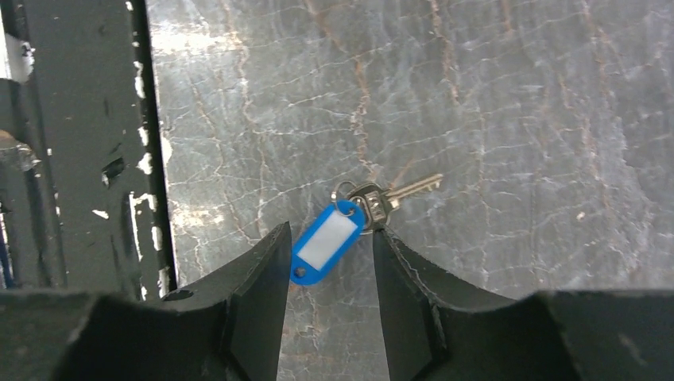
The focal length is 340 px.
The surface at [114, 99] and the surface at [498, 215]: which one is nearer to the camera? Tell me briefly. -> The surface at [114, 99] is closer.
camera to the surface at [606, 232] longer than camera to the surface at [102, 363]? Reply YES or NO. -> YES
Please report the distance between the lens and the surface at [601, 244]. Tell me briefly. -> About 20.6 cm.
Check whether the distance from the camera to the surface at [540, 85] is below 10 cm. Reply YES or NO. -> NO
Using depth, how far is the surface at [540, 85] from the surface at [114, 99]? Tell me briefly. -> Just about 21.0 cm.
Tell me the distance from the viewpoint to the surface at [431, 140]. Tell me briefly. -> Roughly 17.6 cm.
